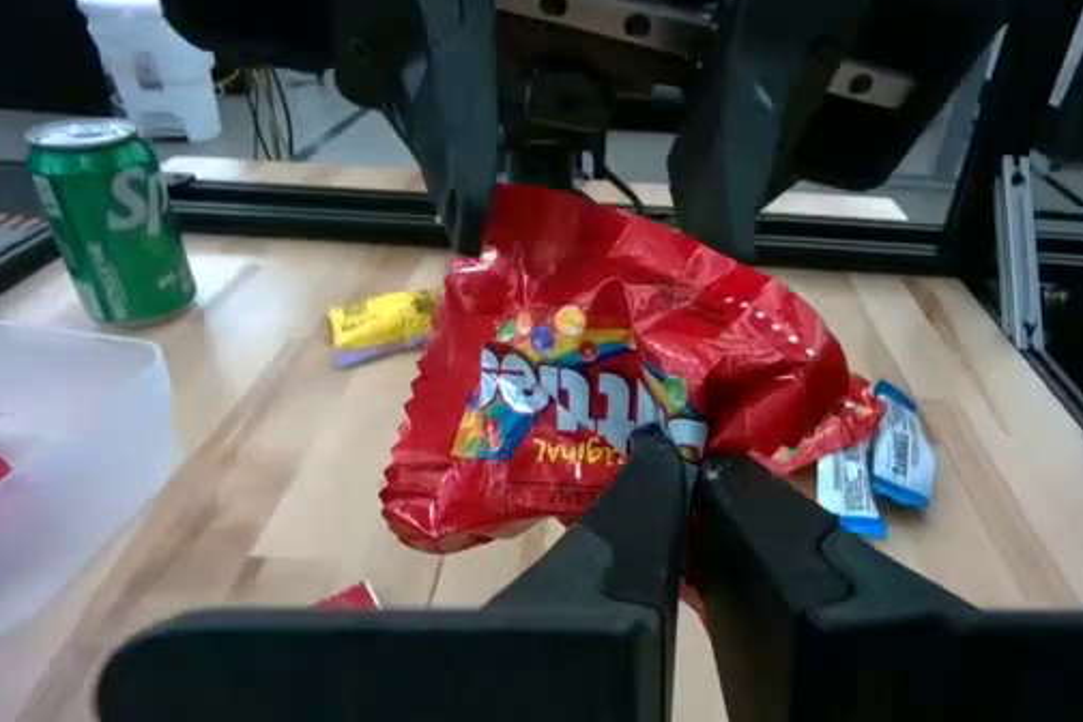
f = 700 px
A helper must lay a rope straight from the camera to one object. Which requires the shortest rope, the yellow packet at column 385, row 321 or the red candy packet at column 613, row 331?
The red candy packet.

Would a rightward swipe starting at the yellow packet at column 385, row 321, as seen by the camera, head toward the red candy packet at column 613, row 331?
Yes.

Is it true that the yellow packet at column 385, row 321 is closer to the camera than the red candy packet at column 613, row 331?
No.

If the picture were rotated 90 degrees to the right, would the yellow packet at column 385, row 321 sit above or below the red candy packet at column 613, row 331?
Above.

